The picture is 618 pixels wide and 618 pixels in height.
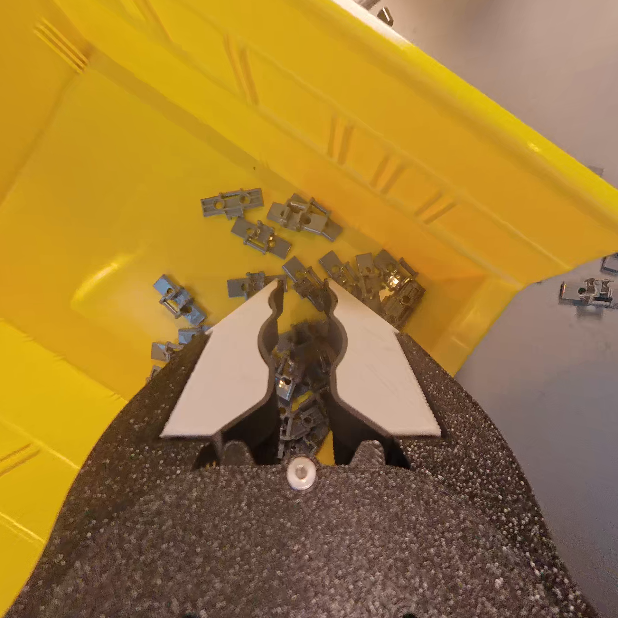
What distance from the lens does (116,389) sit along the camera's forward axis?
0.582 feet

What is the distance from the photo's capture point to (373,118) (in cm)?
8.4

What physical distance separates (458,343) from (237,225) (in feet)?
0.46

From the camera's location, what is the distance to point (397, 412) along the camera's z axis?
2.69 inches

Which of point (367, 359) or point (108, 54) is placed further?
point (108, 54)

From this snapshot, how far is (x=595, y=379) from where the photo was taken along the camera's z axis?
168 mm

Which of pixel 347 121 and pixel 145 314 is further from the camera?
pixel 145 314

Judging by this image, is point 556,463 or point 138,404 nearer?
point 138,404

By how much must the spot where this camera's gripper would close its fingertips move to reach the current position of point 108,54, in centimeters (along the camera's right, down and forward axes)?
(-12.4, -14.2, 0.7)

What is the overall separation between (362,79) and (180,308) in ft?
0.48

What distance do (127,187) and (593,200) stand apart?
22.1 cm

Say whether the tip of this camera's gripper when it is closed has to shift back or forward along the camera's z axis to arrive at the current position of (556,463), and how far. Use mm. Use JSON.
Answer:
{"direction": "forward", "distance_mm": 21}

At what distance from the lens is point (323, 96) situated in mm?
88

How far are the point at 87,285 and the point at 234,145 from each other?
134mm

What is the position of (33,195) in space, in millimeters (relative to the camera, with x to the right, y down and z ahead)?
(-180, -74, 170)

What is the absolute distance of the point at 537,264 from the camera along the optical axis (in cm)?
9.5

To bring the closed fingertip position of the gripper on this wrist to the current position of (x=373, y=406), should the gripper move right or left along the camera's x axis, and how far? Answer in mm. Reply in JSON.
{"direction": "right", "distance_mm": 17}

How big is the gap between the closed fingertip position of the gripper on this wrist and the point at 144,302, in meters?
0.11

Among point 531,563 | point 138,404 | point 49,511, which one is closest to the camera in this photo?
point 531,563

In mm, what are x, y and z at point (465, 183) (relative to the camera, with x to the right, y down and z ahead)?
(51, -40, 84)

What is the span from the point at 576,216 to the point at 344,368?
76mm

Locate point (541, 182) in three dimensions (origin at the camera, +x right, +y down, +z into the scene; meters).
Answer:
(0.061, -0.033, 0.068)

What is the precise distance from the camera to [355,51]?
0.07 m

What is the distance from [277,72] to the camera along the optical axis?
0.299 ft

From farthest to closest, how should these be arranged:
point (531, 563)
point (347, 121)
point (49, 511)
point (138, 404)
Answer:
point (49, 511)
point (347, 121)
point (138, 404)
point (531, 563)

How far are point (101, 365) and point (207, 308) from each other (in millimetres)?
84

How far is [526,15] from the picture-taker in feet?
0.51
